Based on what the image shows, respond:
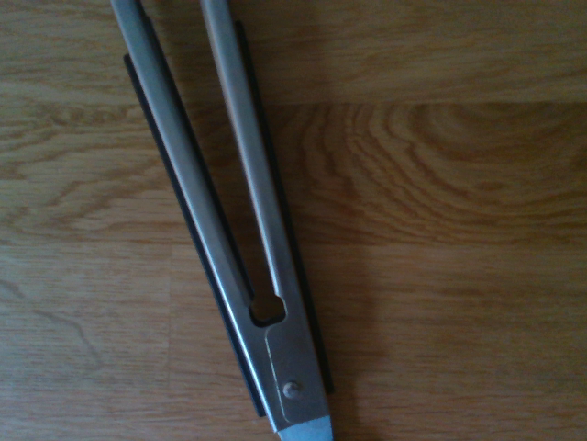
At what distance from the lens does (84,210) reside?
0.191m

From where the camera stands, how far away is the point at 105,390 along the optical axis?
0.191 m

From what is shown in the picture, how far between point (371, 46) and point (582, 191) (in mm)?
84

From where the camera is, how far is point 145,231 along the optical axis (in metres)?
0.191

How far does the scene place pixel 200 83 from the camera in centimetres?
18.9

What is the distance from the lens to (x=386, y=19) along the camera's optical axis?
0.184 meters

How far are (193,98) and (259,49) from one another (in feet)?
0.091

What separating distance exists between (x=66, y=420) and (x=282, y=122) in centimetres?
12.5

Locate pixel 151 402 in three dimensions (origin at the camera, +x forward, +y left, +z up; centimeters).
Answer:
(19.0, 4.8, -6.1)

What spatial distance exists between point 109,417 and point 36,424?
2.6 cm

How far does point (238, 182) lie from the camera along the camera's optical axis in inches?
7.46

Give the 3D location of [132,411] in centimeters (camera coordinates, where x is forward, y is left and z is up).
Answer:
(19.0, 5.5, -6.4)

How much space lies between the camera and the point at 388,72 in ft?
0.603

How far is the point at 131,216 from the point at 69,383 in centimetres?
6.1

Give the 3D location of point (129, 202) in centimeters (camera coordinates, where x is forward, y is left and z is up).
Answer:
(19.1, 5.6, 0.7)

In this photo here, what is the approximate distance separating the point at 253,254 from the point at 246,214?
1.4cm

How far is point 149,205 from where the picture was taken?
191 millimetres

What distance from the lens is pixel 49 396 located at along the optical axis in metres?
0.191
